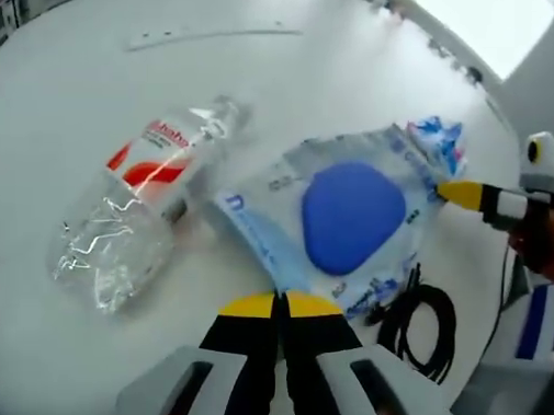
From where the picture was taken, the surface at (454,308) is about 7 in away.
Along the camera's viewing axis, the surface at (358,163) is 7 in out.
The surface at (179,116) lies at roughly 5 in from the camera.
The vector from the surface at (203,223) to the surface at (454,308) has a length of 11 in.
